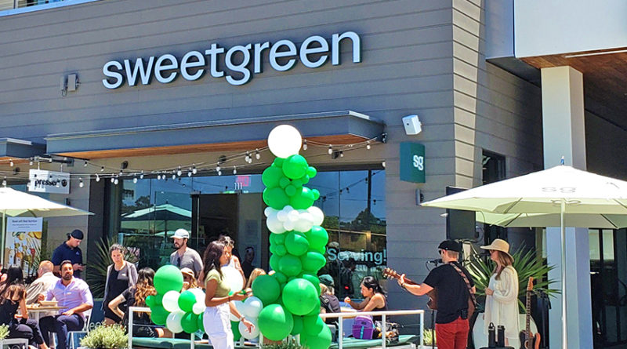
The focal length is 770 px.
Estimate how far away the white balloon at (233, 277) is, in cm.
747.3
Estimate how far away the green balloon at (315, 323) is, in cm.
732.8
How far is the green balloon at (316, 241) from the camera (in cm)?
756.6
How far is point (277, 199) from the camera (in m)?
7.551
